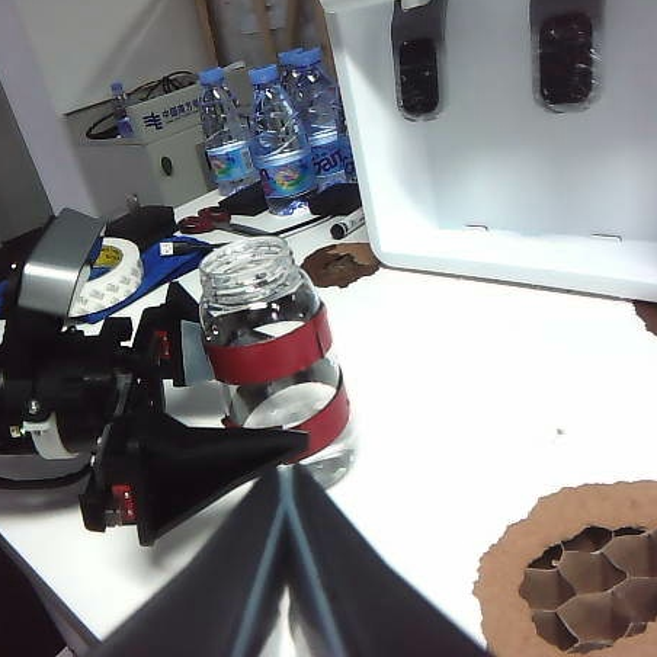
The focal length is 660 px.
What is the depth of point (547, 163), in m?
0.46
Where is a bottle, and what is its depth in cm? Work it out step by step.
Location: (282, 156)
Endpoints: (255, 68), (298, 207)
Span in the image = sqrt((298 - 255)^2 + (207 - 68)^2) = 145 px
Real span ≈ 16.0 cm
Distance = focal length * real span / span in the image = 660 * 16.0 / 145 = 72.8 cm
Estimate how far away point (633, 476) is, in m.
0.30
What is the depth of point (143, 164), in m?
2.27
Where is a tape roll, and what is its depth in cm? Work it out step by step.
Location: (121, 258)
Endpoints: (97, 312), (131, 242)
Span in the image = sqrt((131 - 97)^2 + (312 - 242)^2) = 78 px
Real span ≈ 7.7 cm
Distance = focal length * real span / span in the image = 660 * 7.7 / 78 = 65.2 cm
